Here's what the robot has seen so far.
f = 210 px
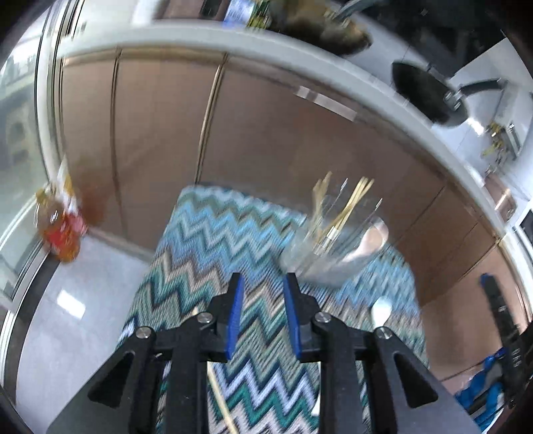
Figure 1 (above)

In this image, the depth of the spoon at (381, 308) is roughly 13.3 inches.
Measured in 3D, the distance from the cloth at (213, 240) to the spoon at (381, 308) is 14.0 inches.
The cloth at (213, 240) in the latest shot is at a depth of 13.9 inches.
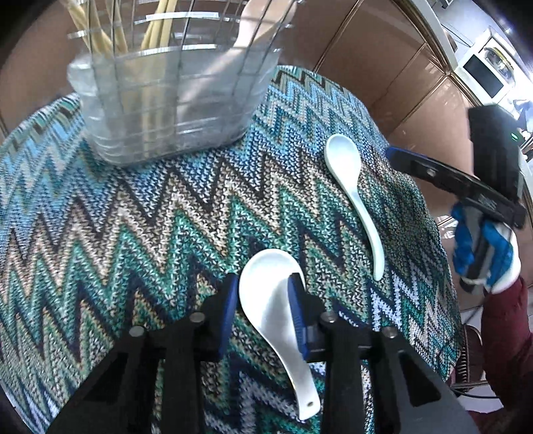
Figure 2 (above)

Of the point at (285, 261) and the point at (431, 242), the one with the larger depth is the point at (431, 242).
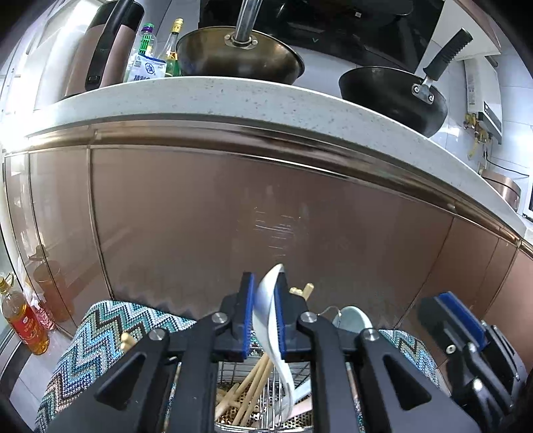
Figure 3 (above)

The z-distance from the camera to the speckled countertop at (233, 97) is 6.9 inches.
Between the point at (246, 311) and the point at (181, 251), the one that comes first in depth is the point at (246, 311).
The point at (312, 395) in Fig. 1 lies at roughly 8.3 inches from the camera.
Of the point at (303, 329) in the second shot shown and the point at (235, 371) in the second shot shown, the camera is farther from the point at (235, 371) in the second shot shown.
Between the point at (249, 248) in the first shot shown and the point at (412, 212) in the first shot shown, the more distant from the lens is the point at (412, 212) in the first shot shown.
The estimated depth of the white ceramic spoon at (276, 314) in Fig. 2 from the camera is 5.2 inches.
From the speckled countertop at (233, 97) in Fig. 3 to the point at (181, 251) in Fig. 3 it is 7.6 inches.
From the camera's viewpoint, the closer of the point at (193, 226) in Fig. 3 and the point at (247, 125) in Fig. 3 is the point at (247, 125) in Fig. 3.
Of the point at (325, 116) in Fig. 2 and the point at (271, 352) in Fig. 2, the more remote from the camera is the point at (325, 116) in Fig. 2.
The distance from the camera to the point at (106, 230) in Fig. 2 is 4.6 inches.
